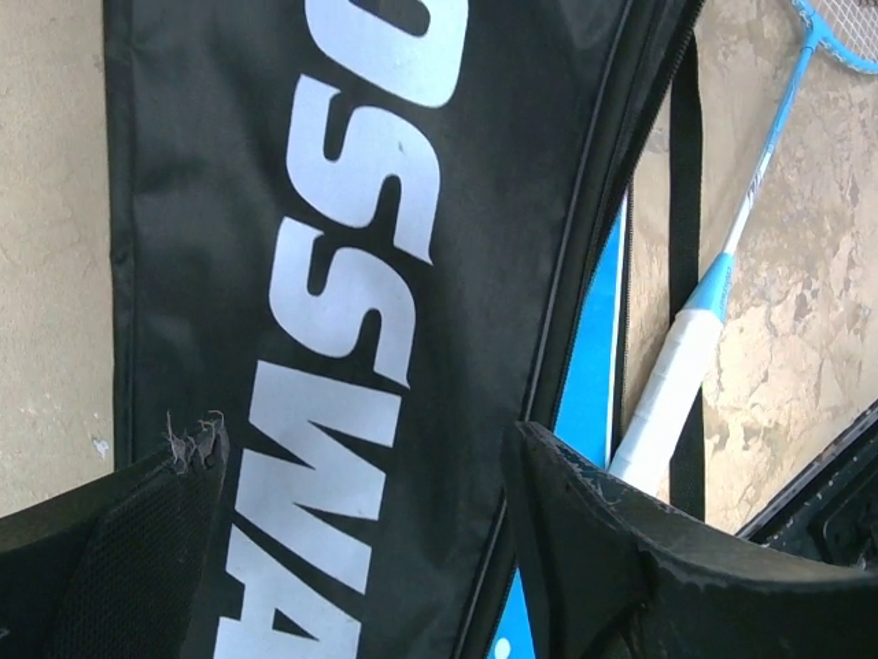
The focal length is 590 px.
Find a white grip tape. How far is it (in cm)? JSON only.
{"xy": [639, 466], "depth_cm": 30.1}
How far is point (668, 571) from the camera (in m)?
0.067
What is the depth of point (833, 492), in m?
0.400
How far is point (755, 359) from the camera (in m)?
0.384
